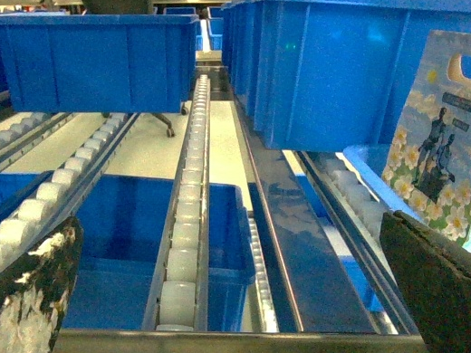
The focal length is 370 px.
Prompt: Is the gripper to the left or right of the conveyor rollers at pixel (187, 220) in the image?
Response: right

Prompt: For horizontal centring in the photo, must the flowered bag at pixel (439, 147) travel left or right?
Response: left

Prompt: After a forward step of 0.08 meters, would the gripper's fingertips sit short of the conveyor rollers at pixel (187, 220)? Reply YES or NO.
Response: YES

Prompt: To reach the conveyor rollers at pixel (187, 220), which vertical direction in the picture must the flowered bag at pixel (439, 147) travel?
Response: down

